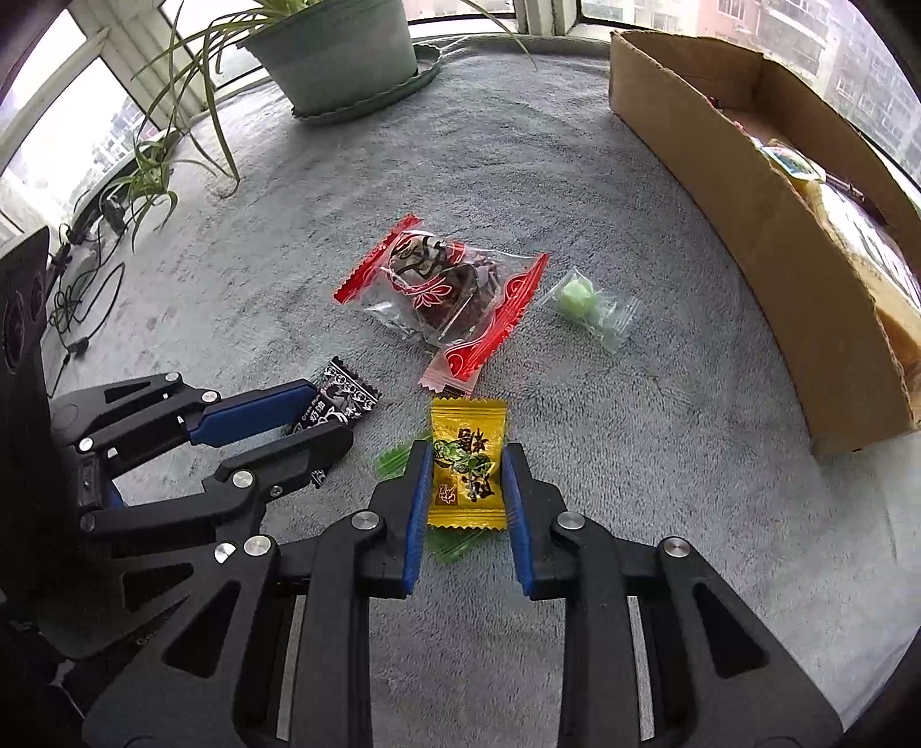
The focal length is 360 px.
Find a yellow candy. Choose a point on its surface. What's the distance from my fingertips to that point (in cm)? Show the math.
Where the fingertips would meet: at (465, 462), depth ≈ 12.9 cm
Yellow candy: at (468, 461), depth ≈ 11.8 cm
Forward = object depth − fingertip depth = 11.8 − 12.9 = -1.1 cm
Right of the fingertips ≈ 0.1 cm
Down from the fingertips ≈ -0.3 cm
Total distance = √(forward² + right² + down²) = √((-1.1)² + 0.1² + (-0.3)²) = 1.1 cm
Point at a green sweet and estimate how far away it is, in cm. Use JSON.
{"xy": [588, 305], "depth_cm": 12.8}
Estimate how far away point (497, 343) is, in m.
0.111
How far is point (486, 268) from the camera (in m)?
0.120
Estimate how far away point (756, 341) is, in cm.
11.7
